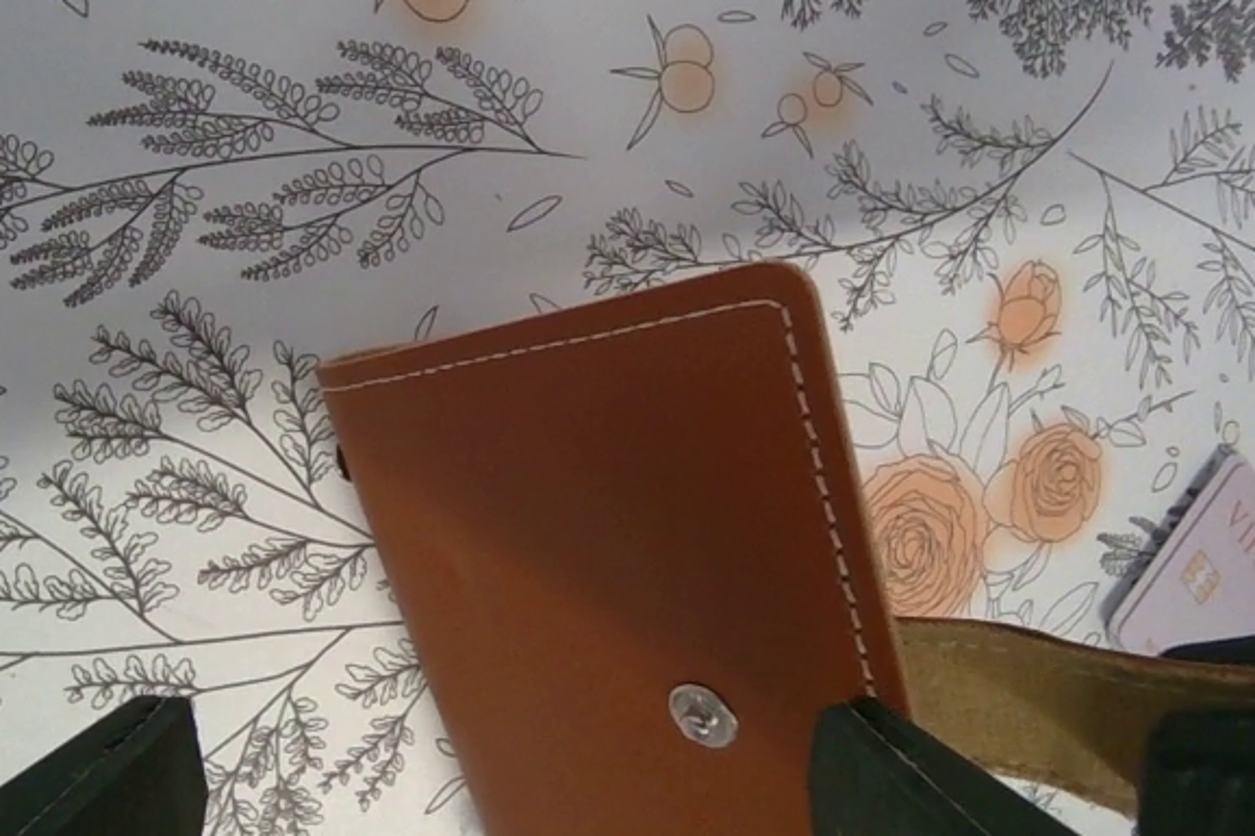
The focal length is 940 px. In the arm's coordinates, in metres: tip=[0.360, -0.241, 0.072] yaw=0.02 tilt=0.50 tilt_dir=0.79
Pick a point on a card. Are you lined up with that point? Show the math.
Card: at (1227, 585)
Going straight down, the gripper lands at: (369, 586)
Error right in the image ≈ 0.209 m
Error up in the image ≈ -0.024 m
Image right, in the arm's axes = (cos(yaw), sin(yaw)) = (cos(0.02), sin(0.02)) = (1.000, 0.020)
Image up, in the arm's axes = (-sin(yaw), cos(yaw)) = (-0.020, 1.000)
Move = error right × image right + error up × image up = 0.209 × (1.000, 0.020) + (-0.024) × (-0.020, 1.000) = (0.209, -0.020) m
Goal = tip + move = (0.360, -0.241) + (0.209, -0.020) = (0.569, -0.261) m
Length of the move = √(0.209² + (-0.020)²) = 0.210 m
Lined up (within 0.02 m)? 0.210 ≥ 0.02, so no
